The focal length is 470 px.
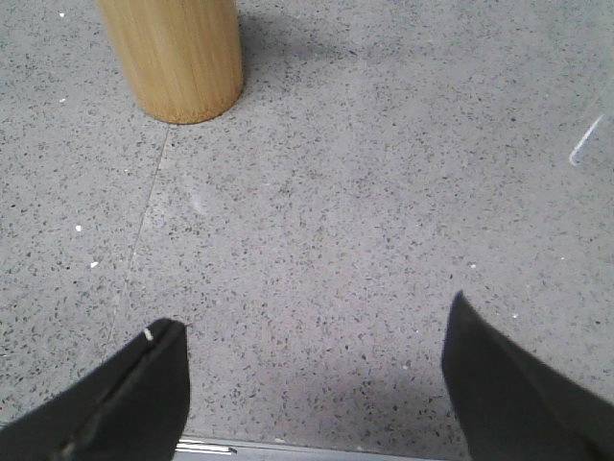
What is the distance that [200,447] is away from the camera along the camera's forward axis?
231 millimetres

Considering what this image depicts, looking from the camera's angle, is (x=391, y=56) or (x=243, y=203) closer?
(x=243, y=203)

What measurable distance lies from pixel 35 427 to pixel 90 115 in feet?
0.987

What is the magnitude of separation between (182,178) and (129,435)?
23.8 cm

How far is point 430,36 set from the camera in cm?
37.5

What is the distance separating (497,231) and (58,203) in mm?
272

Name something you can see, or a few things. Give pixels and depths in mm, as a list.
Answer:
- bamboo cylinder (173, 57): 279 mm
- tabletop (144, 221): 292 mm

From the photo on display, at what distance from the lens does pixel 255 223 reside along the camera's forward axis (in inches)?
11.48

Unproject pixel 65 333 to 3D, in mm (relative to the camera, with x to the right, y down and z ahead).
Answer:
(-129, 62, 258)

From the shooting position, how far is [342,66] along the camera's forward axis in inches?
14.08

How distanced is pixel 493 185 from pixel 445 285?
8.0 cm

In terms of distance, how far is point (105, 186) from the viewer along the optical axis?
0.995 feet

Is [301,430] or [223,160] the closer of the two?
[301,430]

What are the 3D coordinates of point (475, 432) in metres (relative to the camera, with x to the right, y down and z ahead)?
(0.035, 0.044, 0.098)

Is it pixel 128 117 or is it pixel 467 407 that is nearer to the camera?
pixel 467 407

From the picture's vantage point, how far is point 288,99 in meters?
0.341

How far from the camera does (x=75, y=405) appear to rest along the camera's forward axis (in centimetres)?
7.7

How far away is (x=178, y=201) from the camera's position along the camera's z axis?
0.299 m
